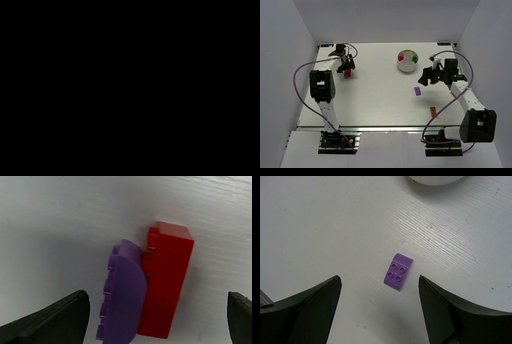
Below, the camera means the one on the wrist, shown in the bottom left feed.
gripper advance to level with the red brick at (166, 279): 0.8 centimeters
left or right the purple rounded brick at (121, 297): left
